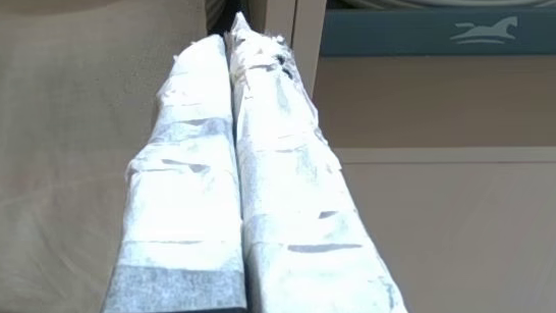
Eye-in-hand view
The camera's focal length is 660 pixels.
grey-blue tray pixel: (489, 30)
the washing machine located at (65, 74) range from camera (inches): Not visible.
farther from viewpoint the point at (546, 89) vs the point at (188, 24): point at (546, 89)
